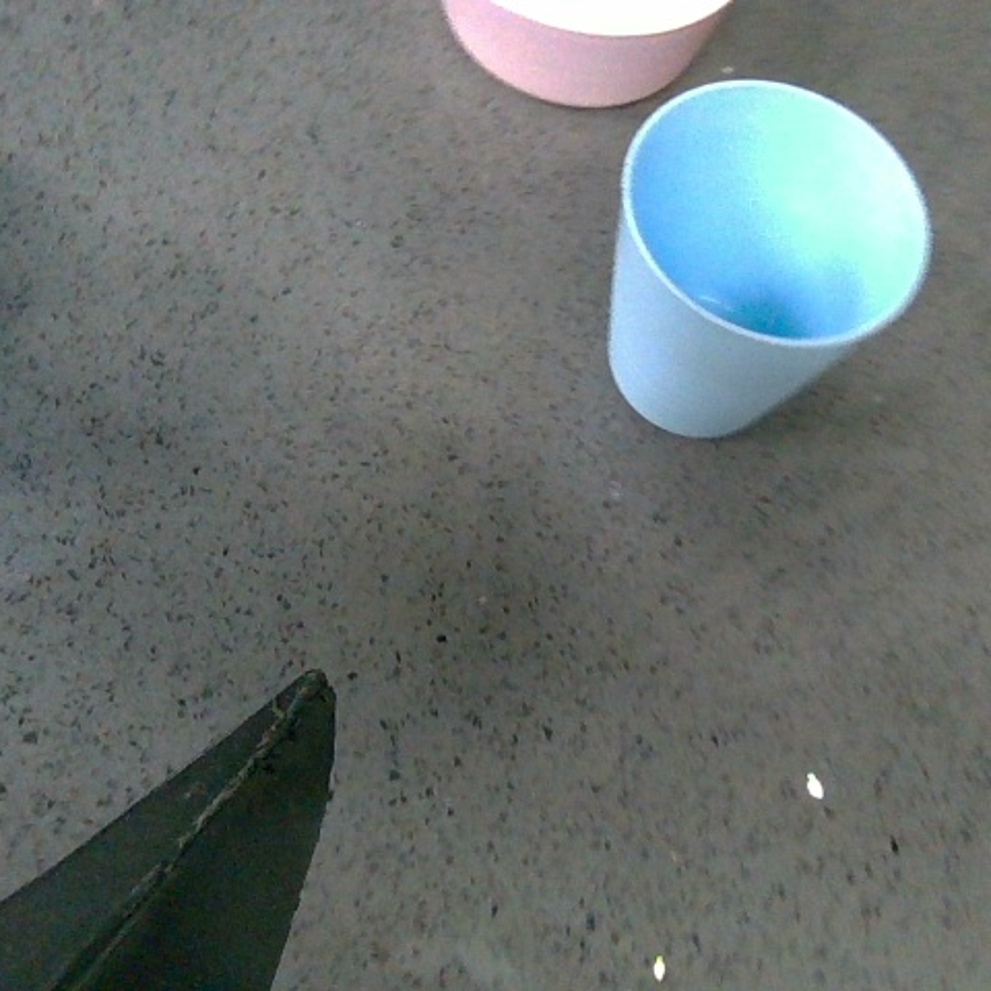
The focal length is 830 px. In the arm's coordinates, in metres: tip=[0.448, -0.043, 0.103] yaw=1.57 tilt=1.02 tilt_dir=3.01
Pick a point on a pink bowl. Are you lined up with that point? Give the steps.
Pink bowl: pixel (577, 52)
Where the gripper would land if lowered vertically: (519, 818)
Error right in the picture ~ -0.004 m
Error up in the picture ~ 0.231 m
Picture right, in the arm's axes = (cos(yaw), sin(yaw)) = (cos(1.57), sin(1.57)) = (0.001, 1.000)
Picture up, in the arm's axes = (-sin(yaw), cos(yaw)) = (-1.000, 0.001)
Move = error right * picture right + error up * picture up = -0.004 * (0.001, 1.000) + 0.231 * (-1.000, 0.001) = (-0.231, -0.004) m
Target = tip + move = (0.448, -0.043) + (-0.231, -0.004) = (0.217, -0.047) m
Length of the move = sqrt((-0.231)**2 + (-0.004)**2) = 0.231 m
Lined up (within 0.02 m)? 0.231 >= 0.02, so no
